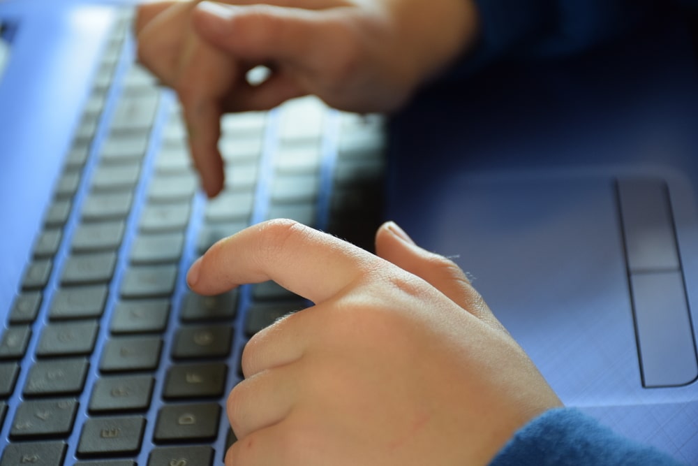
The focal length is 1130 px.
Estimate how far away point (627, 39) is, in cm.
33.0
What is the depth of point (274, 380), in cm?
23.2
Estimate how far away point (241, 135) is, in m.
0.33
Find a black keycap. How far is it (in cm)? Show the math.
Pixel: (44, 418)
Edge pixels: (12, 425), (77, 411)
Size in pixels = sqrt((77 - 12)^2 + (425 - 411)^2) = 66 px
Physical size: about 1.5 cm
Depth = focal length * physical size / size in pixels = 1130 * 1.5 / 66 = 25.7 cm
